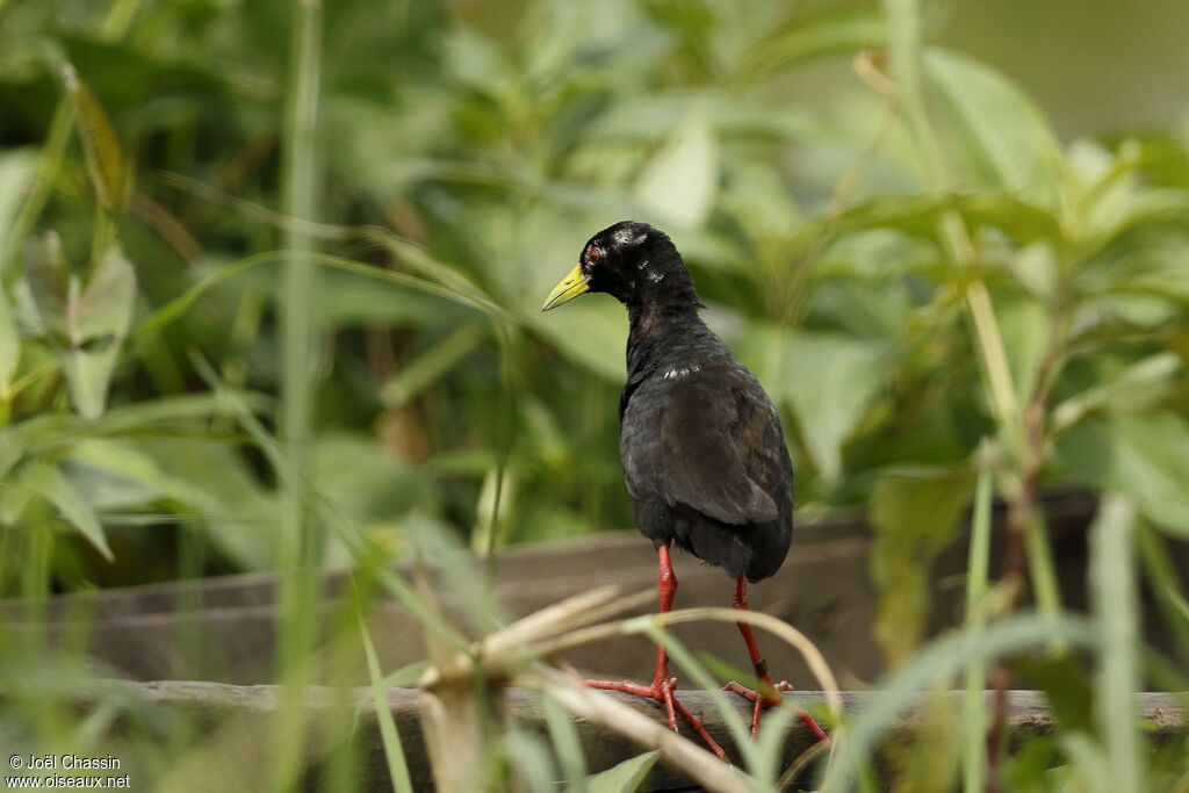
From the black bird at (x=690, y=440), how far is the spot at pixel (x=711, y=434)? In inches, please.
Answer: 0.3 in
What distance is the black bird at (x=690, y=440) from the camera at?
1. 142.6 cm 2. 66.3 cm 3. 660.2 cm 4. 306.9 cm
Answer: 2
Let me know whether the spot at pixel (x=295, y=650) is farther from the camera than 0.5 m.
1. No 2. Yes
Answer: 2
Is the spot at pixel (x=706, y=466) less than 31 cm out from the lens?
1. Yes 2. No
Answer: 2
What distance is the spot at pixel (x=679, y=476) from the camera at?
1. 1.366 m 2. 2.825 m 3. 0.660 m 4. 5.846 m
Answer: 3
